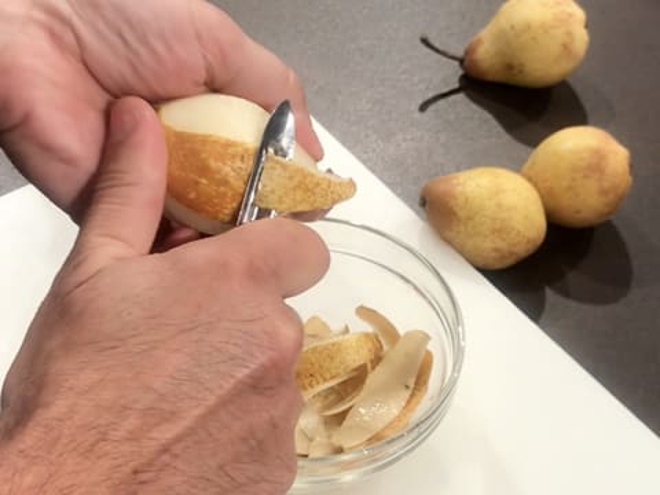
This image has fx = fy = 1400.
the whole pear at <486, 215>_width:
6 cm
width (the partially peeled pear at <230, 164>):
6 cm
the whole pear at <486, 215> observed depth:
79 cm
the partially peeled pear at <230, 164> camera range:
66 cm
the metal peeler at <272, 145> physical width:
2 cm
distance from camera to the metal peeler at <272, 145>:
67 cm
